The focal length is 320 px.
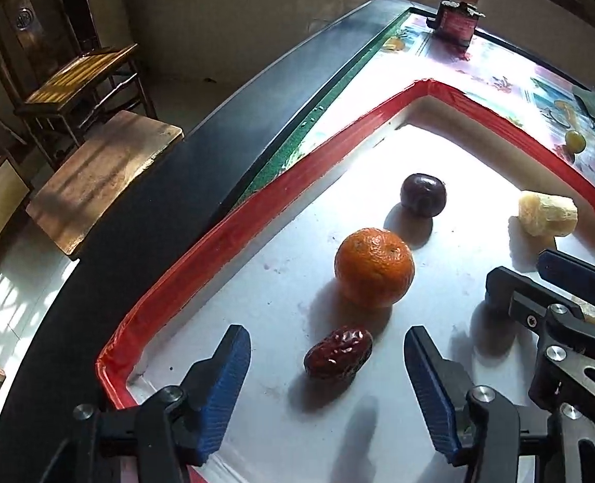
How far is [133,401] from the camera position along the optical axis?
115 millimetres

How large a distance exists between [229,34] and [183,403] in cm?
151.7

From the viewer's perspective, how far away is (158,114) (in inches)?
54.88

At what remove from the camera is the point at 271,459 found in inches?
4.45

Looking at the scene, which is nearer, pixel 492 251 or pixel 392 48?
pixel 492 251

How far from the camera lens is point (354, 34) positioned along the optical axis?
1.015 ft

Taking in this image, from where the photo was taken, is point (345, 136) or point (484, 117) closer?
point (345, 136)

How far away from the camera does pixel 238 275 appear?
15.9cm

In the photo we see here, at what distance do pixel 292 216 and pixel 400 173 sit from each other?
0.254 feet

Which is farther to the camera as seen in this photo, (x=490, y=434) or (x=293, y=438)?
(x=293, y=438)

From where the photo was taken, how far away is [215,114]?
0.225m

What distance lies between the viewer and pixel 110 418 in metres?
0.068

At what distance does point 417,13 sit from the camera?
39.4cm

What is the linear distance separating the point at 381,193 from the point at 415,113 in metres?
0.091

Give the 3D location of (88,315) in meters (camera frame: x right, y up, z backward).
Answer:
(-0.115, -0.039, -0.145)

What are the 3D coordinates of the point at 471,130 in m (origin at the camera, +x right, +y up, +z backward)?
(0.135, 0.089, -0.214)

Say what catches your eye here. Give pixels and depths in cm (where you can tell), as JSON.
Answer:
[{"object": "red-rimmed white tray", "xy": [206, 250], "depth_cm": 13.8}, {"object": "wooden chair", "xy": [66, 68]}, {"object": "wrinkled red date", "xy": [339, 353], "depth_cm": 11.7}, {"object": "dark plum", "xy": [423, 194], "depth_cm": 16.0}]

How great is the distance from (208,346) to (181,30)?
1625mm
